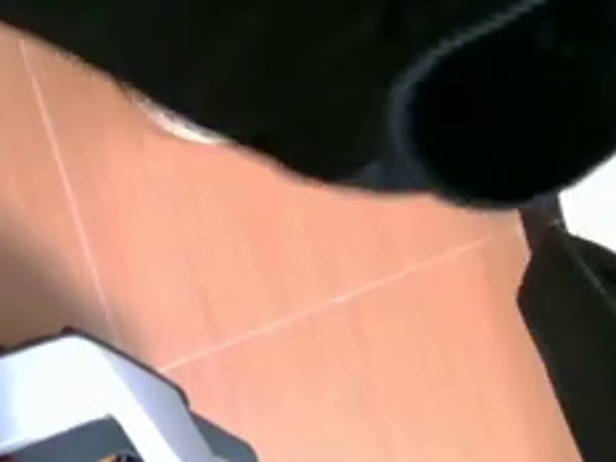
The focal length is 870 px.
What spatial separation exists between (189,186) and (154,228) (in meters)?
0.092

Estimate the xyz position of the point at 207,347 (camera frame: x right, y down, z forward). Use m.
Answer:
(-0.154, 0.181, 1.322)

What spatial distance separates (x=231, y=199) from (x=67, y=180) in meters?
0.277

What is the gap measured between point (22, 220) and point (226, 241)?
33.2cm

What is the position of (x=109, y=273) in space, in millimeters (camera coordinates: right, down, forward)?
(-289, 62, 1241)

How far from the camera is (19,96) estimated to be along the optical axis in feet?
3.950

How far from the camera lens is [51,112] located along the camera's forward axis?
4.028 ft

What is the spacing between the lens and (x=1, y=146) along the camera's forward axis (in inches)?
46.37

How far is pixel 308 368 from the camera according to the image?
1.430m

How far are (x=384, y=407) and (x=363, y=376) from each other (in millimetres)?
70

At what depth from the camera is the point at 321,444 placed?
4.668ft

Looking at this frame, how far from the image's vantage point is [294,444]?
1.395 m

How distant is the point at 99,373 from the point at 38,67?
1.648ft

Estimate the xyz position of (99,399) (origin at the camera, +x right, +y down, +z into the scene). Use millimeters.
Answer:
(-240, 196, 967)

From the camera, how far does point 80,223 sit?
1.225 meters

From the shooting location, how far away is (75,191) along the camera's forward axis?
4.031ft

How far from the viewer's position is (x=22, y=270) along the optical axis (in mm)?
1167

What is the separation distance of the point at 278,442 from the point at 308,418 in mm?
67
